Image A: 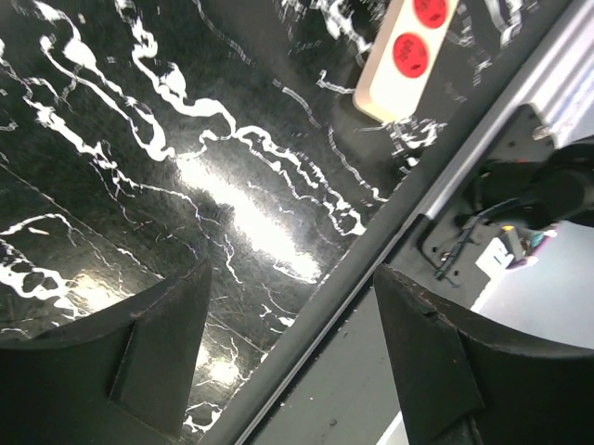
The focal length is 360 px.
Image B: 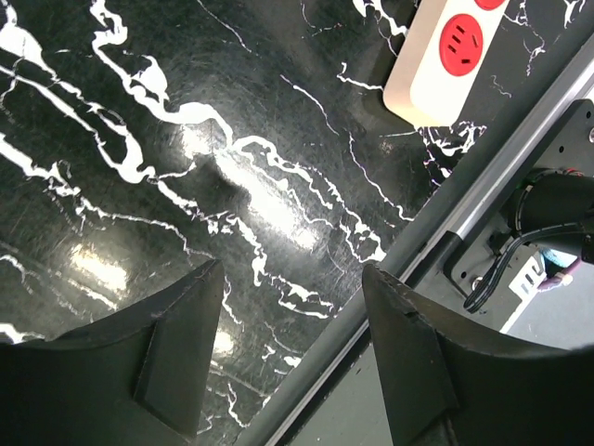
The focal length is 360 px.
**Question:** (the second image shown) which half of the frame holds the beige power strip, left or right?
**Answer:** right

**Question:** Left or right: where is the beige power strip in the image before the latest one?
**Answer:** right

